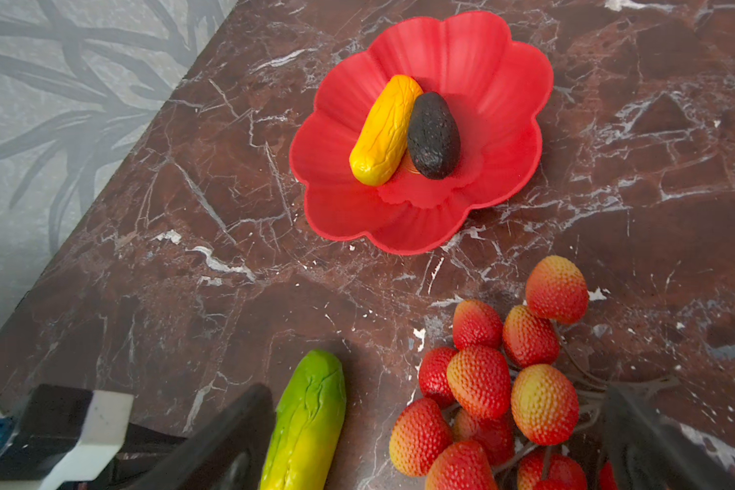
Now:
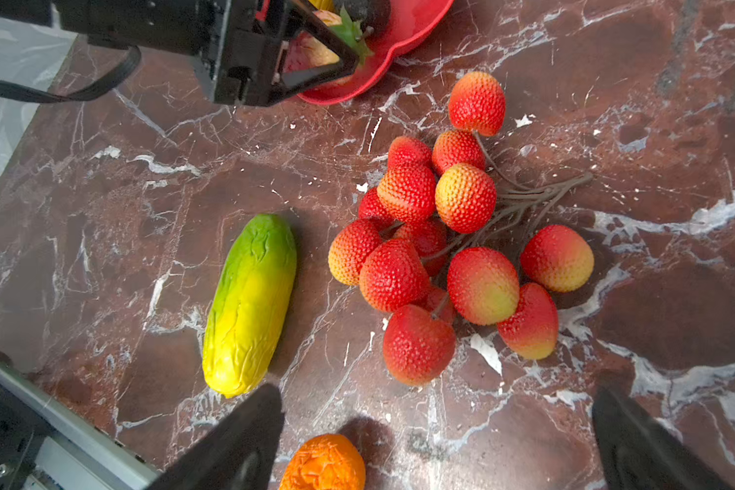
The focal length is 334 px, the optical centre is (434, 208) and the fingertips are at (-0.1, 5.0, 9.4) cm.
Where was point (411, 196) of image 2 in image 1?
[486, 396]
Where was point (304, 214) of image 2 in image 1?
[357, 350]
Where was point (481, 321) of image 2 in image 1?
out of view
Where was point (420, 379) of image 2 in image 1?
out of view
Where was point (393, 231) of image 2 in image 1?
[455, 411]
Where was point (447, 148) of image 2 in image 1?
[523, 335]
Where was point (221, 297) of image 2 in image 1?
[270, 457]
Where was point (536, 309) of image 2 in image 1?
out of view
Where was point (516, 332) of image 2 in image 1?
out of view
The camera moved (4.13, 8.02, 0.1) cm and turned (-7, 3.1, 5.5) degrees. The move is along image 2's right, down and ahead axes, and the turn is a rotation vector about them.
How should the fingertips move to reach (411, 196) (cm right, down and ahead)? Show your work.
Match in image 1: (486, 396)
Lens distortion: small, but non-square pixels can throw off triangulation
Estimated depth ≈ 20.1 cm
Right of the camera = (x - centre x) * depth / focal length = (411 - 434) * 20.1 / 334 = -1.4 cm
Down from the camera = (y - centre y) * depth / focal length = (196 - 208) * 20.1 / 334 = -0.7 cm
From the fingertips = (right, down, depth) - fingertips = (-1.4, -0.7, 20.1) - (-0.1, 5.0, 9.4) = (-1.3, -5.7, 10.7) cm
Between the fingers? no
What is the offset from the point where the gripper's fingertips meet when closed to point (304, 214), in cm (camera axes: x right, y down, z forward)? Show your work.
Match in image 1: (357, 350)
Lens distortion: small, but non-square pixels can throw off triangulation
Estimated depth ≈ 29.3 cm
Right of the camera = (x - centre x) * depth / focal length = (304 - 434) * 29.3 / 334 = -11.4 cm
Down from the camera = (y - centre y) * depth / focal length = (214 - 208) * 29.3 / 334 = 0.5 cm
From the fingertips = (right, down, depth) - fingertips = (-11.4, 0.5, 29.3) - (-0.1, 5.0, 9.4) = (-11.3, -4.5, 19.9) cm
Between the fingers? no
